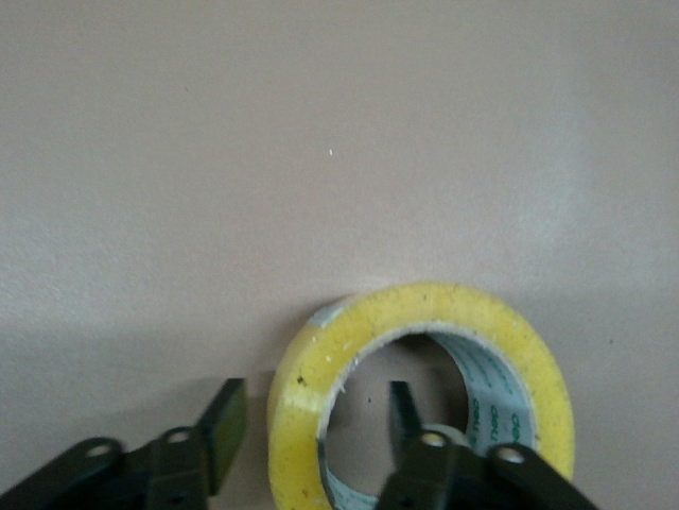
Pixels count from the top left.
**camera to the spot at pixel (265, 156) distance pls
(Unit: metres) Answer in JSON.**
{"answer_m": 0.188}

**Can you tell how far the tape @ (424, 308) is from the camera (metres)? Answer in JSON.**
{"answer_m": 0.141}

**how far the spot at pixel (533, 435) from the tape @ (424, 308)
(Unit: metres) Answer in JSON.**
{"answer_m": 0.060}

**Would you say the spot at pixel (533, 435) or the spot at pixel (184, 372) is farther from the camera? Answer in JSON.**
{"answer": "spot at pixel (184, 372)"}

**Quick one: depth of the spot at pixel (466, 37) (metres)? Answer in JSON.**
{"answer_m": 0.216}

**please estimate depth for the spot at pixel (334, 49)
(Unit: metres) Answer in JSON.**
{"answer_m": 0.201}

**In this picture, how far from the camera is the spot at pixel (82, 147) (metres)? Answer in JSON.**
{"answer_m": 0.173}

